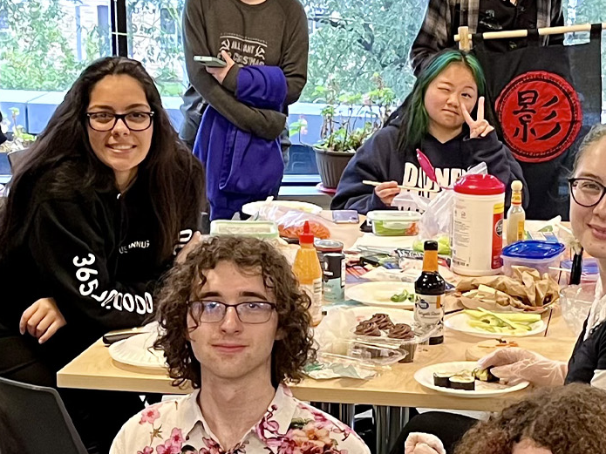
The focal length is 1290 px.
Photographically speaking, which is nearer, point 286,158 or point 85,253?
point 85,253

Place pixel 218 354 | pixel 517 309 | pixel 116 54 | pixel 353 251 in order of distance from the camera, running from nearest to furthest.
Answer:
1. pixel 218 354
2. pixel 517 309
3. pixel 353 251
4. pixel 116 54

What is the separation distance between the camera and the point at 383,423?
3229 mm

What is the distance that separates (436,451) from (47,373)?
4.55 ft

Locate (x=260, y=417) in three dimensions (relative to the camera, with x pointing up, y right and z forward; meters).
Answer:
(-0.30, -0.07, 2.07)

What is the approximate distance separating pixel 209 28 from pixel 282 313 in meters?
3.15

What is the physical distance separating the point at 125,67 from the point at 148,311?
622mm

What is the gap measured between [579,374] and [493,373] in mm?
330

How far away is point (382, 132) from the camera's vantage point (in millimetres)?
4460

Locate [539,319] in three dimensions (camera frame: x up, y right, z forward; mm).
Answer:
(-222, 567, 3071)

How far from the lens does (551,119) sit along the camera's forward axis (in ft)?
14.5

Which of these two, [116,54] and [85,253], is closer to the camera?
[85,253]

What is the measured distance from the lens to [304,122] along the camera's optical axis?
6.92 meters

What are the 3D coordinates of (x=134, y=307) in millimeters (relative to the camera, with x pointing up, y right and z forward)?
(-203, -424, 3323)

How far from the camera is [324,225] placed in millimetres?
3990

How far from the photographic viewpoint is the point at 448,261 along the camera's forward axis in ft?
11.7

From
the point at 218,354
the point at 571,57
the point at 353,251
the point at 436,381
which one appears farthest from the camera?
the point at 571,57

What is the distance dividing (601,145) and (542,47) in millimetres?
2222

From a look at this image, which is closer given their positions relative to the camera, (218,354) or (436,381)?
(218,354)

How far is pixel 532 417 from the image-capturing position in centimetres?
165

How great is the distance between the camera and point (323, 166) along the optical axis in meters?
6.53

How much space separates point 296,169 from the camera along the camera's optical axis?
23.6 ft

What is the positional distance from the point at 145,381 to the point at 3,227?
784mm
